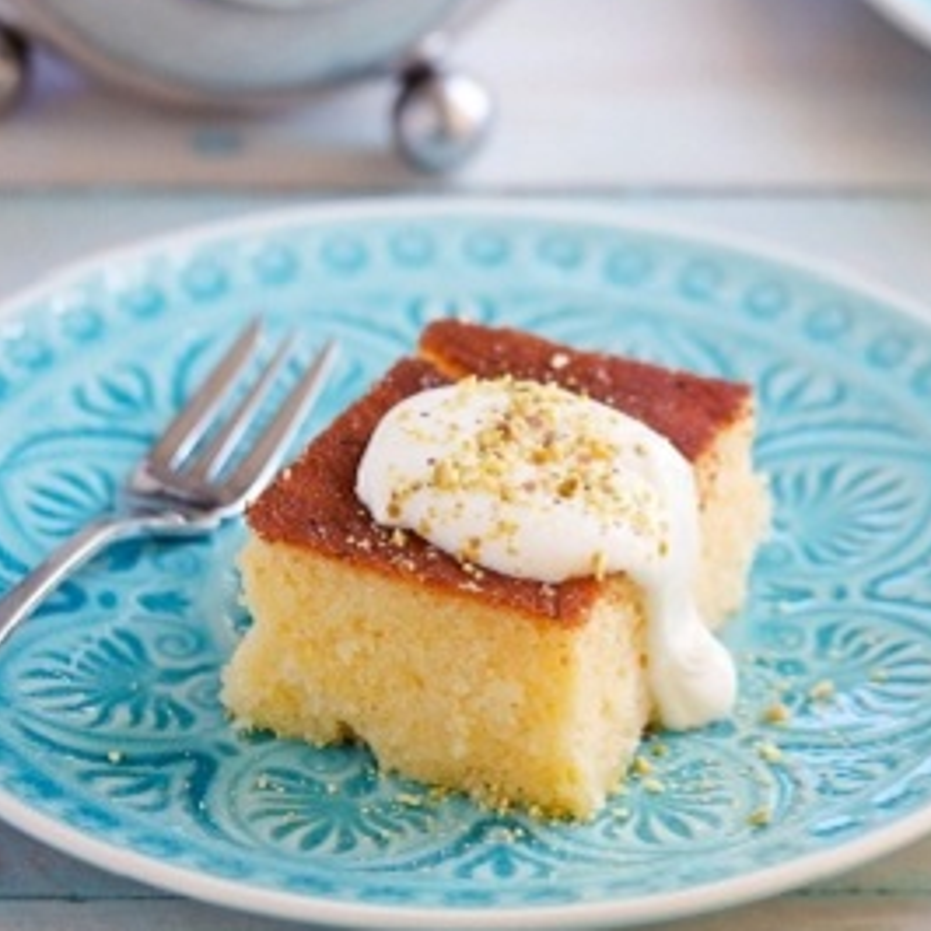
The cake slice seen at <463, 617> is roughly 7cm across.
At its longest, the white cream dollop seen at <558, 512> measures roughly 6cm.
